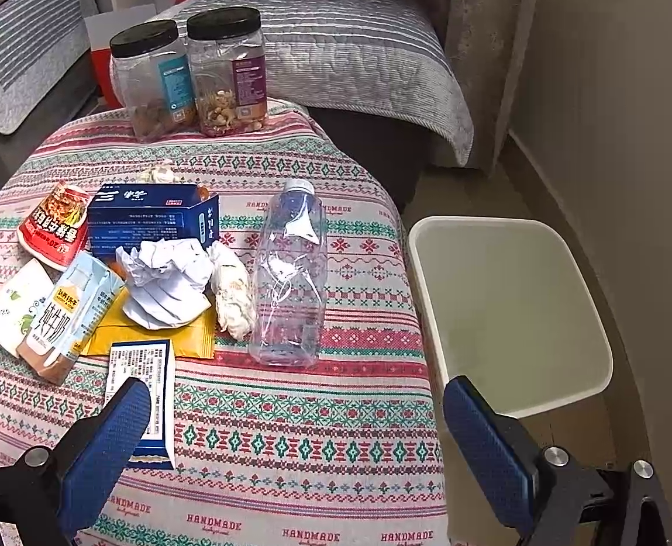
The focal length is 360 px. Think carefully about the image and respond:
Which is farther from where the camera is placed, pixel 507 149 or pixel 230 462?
pixel 507 149

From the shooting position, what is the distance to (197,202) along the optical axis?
11.81 inches

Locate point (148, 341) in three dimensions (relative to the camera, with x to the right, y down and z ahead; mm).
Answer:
(-152, 56, 262)

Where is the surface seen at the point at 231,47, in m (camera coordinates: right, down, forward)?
(-0.116, -0.268, 0.353)

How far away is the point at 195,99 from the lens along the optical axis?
42.8 cm

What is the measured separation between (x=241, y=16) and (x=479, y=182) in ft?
2.281

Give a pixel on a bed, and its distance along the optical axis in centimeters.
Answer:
[334, 41], 44.8 centimeters

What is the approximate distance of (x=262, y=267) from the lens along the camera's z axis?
289 millimetres

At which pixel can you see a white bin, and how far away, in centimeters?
[504, 310], 45.8 centimeters

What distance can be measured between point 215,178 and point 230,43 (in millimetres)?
169

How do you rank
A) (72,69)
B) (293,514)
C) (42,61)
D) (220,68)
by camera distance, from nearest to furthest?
(293,514) < (220,68) < (42,61) < (72,69)

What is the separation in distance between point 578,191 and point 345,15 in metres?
0.585

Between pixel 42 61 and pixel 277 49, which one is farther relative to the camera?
pixel 42 61

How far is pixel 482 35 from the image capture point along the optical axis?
53.6cm

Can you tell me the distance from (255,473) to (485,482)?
8.06 inches

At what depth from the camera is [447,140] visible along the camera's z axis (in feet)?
1.553

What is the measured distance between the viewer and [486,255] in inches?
17.02

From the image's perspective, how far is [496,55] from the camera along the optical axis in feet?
1.859

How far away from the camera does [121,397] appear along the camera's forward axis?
8.2 centimetres

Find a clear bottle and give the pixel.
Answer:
[290,275]
